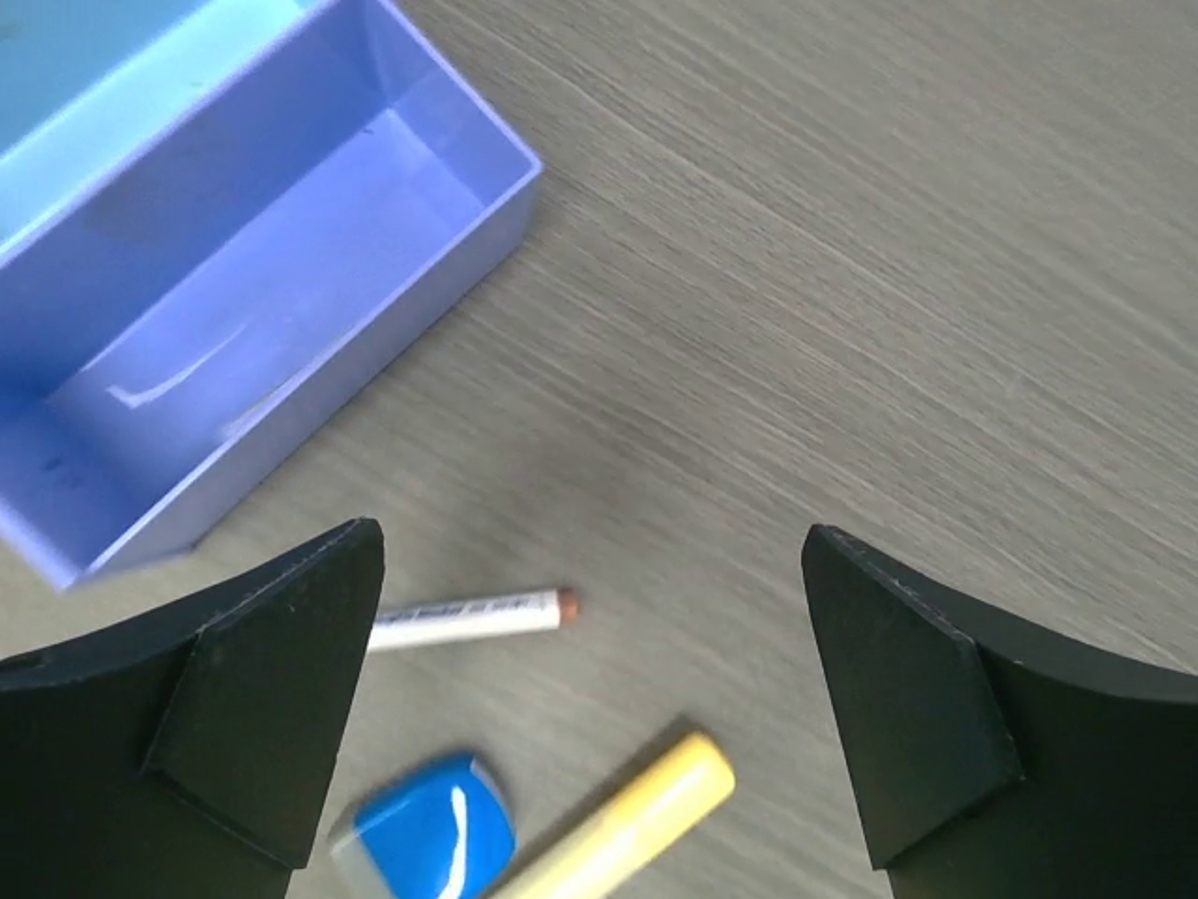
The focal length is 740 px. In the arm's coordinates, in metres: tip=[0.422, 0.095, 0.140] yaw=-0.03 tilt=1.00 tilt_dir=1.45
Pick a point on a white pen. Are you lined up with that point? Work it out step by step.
White pen: at (468, 613)
Going straight down, the gripper lands at: (551, 537)
Error right in the image ≈ -0.029 m
Error up in the image ≈ -0.026 m
Image right, in the arm's axes = (cos(yaw), sin(yaw)) = (cos(-0.03), sin(-0.03)) = (1.000, -0.030)
Image up, in the arm's axes = (-sin(yaw), cos(yaw)) = (0.030, 1.000)
Move = error right * image right + error up * image up = -0.029 * (1.000, -0.030) + (-0.026) * (0.030, 1.000) = (-0.030, -0.025) m
Target = tip + move = (0.422, 0.095) + (-0.030, -0.025) = (0.392, 0.070) m
Length of the move = sqrt((-0.030)^2 + (-0.025)^2) = 0.039 m
Lined up (within 0.02 m)? 0.039 >= 0.02, so no
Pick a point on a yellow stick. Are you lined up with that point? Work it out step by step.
Yellow stick: at (618, 825)
Going straight down, the gripper lands at: (551, 537)
Error right in the image ≈ 0.023 m
Error up in the image ≈ -0.096 m
Image right, in the arm's axes = (cos(yaw), sin(yaw)) = (cos(-0.03), sin(-0.03)) = (1.000, -0.030)
Image up, in the arm's axes = (-sin(yaw), cos(yaw)) = (0.030, 1.000)
Move = error right * image right + error up * image up = 0.023 * (1.000, -0.030) + (-0.096) * (0.030, 1.000) = (0.020, -0.097) m
Target = tip + move = (0.422, 0.095) + (0.020, -0.097) = (0.442, -0.002) m
Length of the move = sqrt(0.020^2 + (-0.097)^2) = 0.099 m
Lined up (within 0.02 m)? 0.099 >= 0.02, so no
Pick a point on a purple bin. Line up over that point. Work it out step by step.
Purple bin: at (262, 300)
Going straight down, the gripper lands at: (551, 537)
Error right in the image ≈ -0.105 m
Error up in the image ≈ 0.084 m
Image right, in the arm's axes = (cos(yaw), sin(yaw)) = (cos(-0.03), sin(-0.03)) = (1.000, -0.030)
Image up, in the arm's axes = (-sin(yaw), cos(yaw)) = (0.030, 1.000)
Move = error right * image right + error up * image up = -0.105 * (1.000, -0.030) + 0.084 * (0.030, 1.000) = (-0.102, 0.087) m
Target = tip + move = (0.422, 0.095) + (-0.102, 0.087) = (0.320, 0.182) m
Length of the move = sqrt((-0.102)^2 + 0.087^2) = 0.134 m
Already lined up (within 0.02 m)? 0.134 >= 0.02, so no
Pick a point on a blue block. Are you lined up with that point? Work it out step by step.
Blue block: at (422, 838)
Going straight down, the gripper lands at: (551, 537)
Error right in the image ≈ -0.042 m
Error up in the image ≈ -0.096 m
Image right, in the arm's axes = (cos(yaw), sin(yaw)) = (cos(-0.03), sin(-0.03)) = (1.000, -0.030)
Image up, in the arm's axes = (-sin(yaw), cos(yaw)) = (0.030, 1.000)
Move = error right * image right + error up * image up = -0.042 * (1.000, -0.030) + (-0.096) * (0.030, 1.000) = (-0.045, -0.095) m
Target = tip + move = (0.422, 0.095) + (-0.045, -0.095) = (0.377, 0.000) m
Length of the move = sqrt((-0.045)^2 + (-0.095)^2) = 0.105 m
Lined up (within 0.02 m)? 0.105 >= 0.02, so no
